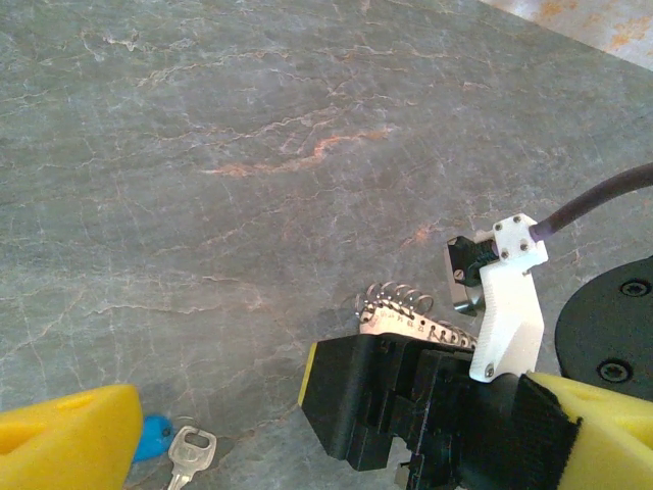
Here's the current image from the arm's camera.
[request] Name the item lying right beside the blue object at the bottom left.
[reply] A metal key
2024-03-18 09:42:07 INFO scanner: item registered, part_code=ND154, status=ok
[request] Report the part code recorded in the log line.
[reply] ND154
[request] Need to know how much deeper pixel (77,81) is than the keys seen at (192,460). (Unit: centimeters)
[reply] Roughly 5.2 cm
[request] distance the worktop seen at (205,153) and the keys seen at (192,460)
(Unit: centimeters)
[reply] Roughly 20.2 cm
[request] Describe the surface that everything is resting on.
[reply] It is a grey, stone-like surface with pale veins and a few rusty orange streaks.
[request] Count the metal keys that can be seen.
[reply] One
